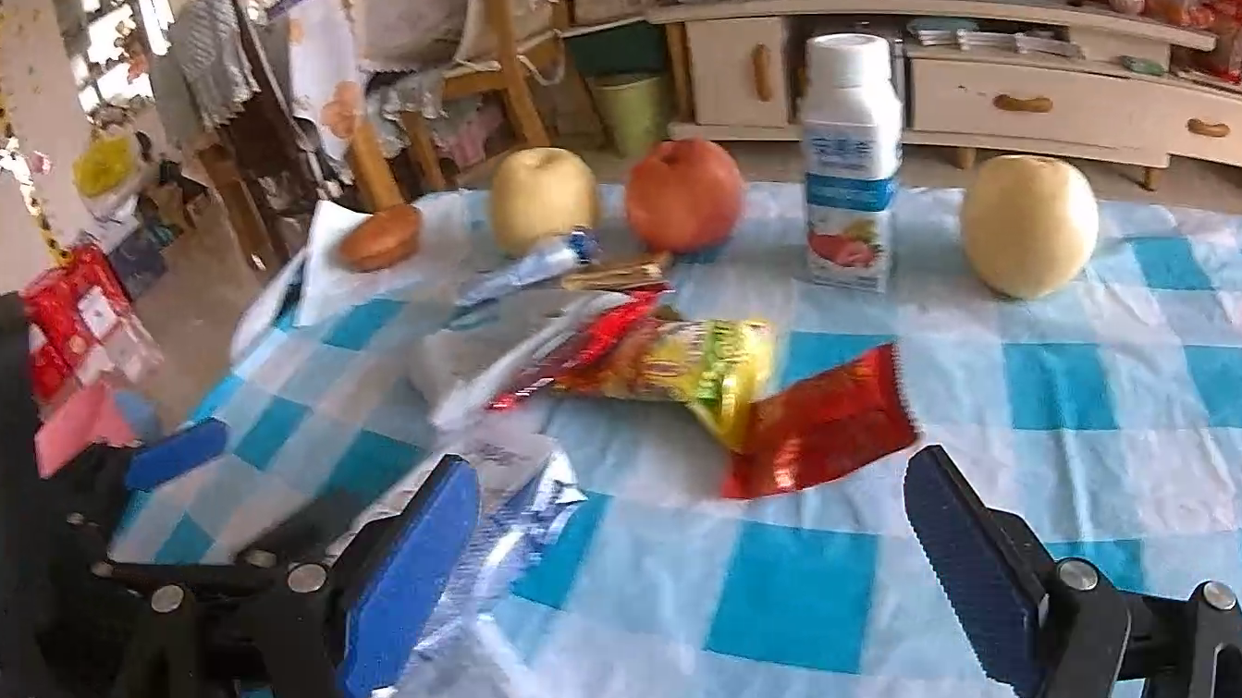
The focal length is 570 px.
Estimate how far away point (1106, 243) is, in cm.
29.5
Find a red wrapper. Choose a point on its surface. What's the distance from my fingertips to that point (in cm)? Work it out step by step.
Where the fingertips would meet: pixel (695, 458), depth ≈ 12.9 cm
Red wrapper: pixel (840, 418), depth ≈ 20.4 cm
Forward = object depth - fingertip depth = 20.4 - 12.9 = 7.5 cm
Right of the fingertips ≈ 5.5 cm
Down from the fingertips ≈ 0.7 cm
Distance = sqrt(forward^2 + right^2 + down^2) = sqrt(7.5^2 + 5.5^2 + 0.7^2) = 9.3 cm
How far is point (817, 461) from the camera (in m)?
0.21
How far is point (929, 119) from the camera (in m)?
1.20
